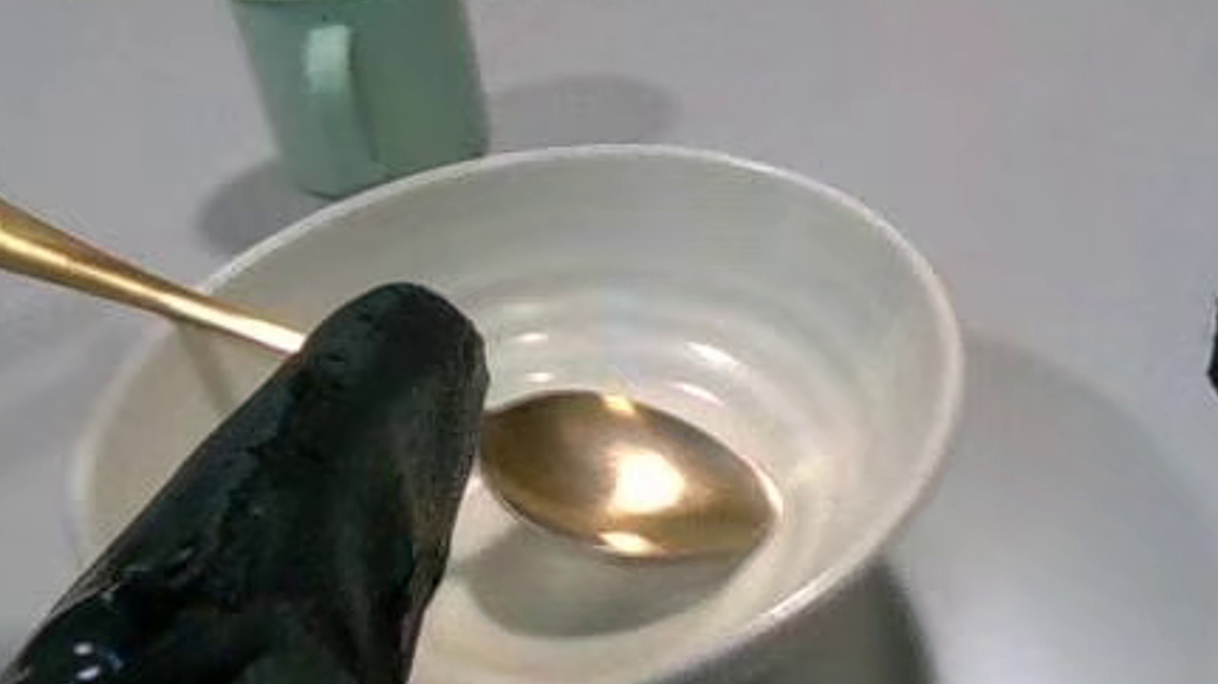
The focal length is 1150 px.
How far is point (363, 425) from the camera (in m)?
0.078
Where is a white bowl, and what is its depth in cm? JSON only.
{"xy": [713, 286], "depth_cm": 28.1}
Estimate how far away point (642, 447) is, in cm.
23.3
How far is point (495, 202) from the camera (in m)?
0.275
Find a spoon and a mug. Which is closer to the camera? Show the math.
Spoon: at (609, 470), depth ~ 23.0 cm
Mug: at (351, 9), depth ~ 36.0 cm
Comparison: 23.0 < 36.0
Closer: spoon
